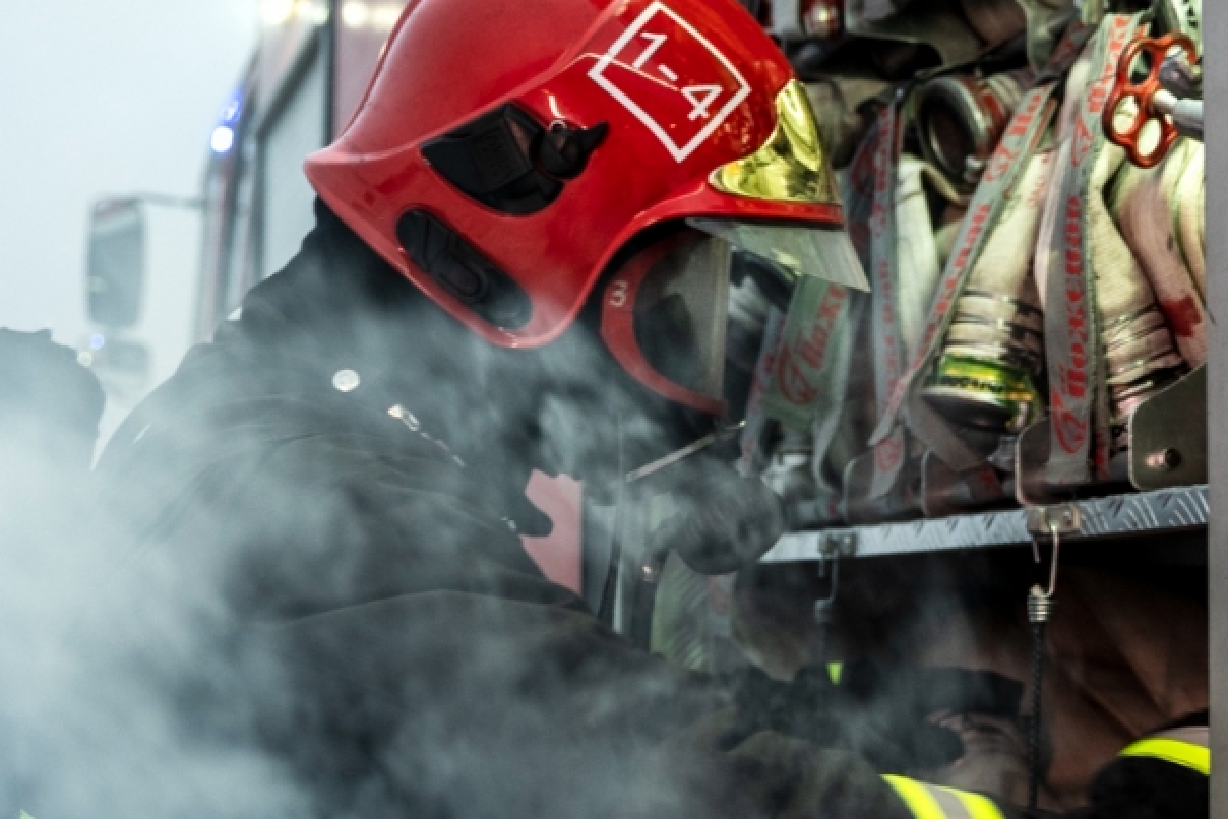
Please tell me the depth of the red firefighter helmet at pixel 582,139 as seen from the camera. Use centimeters. Round it. Answer in a sentence.

The distance between the lens and the red firefighter helmet at pixel 582,139 is 100cm.

